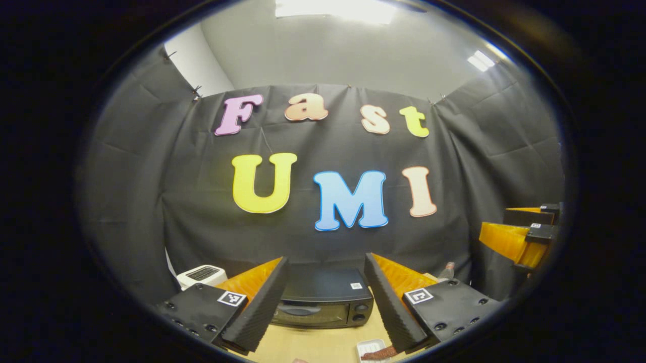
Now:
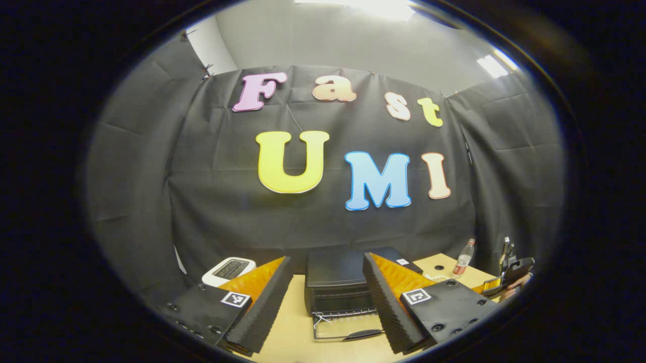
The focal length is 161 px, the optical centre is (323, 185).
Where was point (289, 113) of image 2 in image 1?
[262, 135]
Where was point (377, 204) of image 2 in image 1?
[349, 225]
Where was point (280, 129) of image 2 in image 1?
[253, 152]
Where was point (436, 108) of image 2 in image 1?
[421, 116]
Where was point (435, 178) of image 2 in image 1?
[418, 194]
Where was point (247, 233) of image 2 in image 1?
[225, 247]
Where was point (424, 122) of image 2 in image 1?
[406, 133]
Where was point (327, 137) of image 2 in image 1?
[295, 158]
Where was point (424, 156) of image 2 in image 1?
[405, 171]
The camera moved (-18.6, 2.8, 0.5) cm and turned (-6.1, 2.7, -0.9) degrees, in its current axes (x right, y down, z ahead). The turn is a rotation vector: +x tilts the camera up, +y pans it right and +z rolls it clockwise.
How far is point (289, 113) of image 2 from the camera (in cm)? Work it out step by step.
Same point in image 1: (262, 135)
Lens distortion: too large to triangulate
Estimated depth ≈ 74.0 cm
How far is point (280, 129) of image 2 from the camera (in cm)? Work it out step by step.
Same point in image 1: (253, 152)
Lens distortion: too large to triangulate
Estimated depth ≈ 73.1 cm
